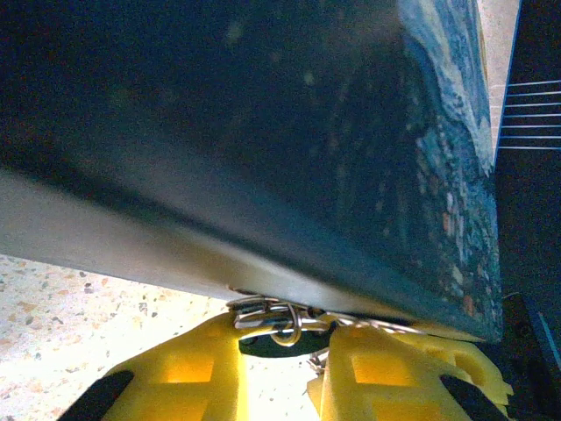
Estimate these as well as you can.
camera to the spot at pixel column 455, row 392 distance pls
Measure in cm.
5.6 centimetres
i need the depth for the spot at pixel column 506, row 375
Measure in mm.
125 millimetres
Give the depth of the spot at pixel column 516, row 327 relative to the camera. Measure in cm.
14.1 centimetres
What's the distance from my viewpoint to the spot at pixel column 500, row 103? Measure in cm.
54.0 centimetres
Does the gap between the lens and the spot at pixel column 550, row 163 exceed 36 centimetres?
Yes
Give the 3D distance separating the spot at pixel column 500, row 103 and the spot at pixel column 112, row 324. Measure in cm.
62.5 centimetres
